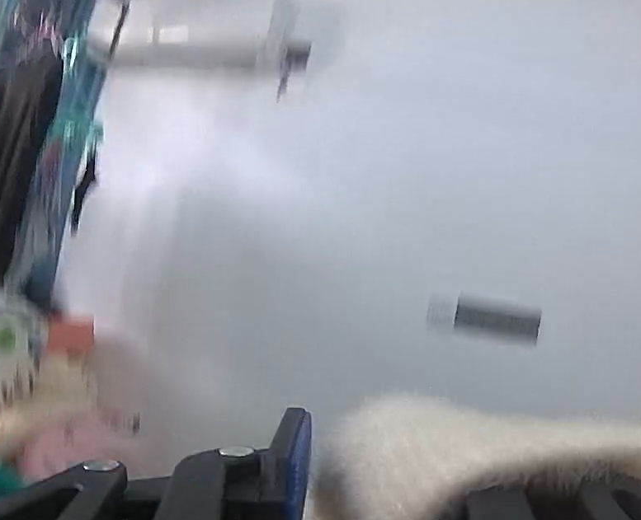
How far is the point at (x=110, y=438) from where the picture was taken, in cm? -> roughly 195.5 centimetres
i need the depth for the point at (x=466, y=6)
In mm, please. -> roughly 2096 millimetres
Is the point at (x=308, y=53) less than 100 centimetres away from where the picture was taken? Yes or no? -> no
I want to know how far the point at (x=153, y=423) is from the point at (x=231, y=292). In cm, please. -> roughly 59.9 centimetres
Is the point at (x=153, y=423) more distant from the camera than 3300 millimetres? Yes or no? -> no
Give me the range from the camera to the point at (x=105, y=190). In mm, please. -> roughly 2502 millimetres
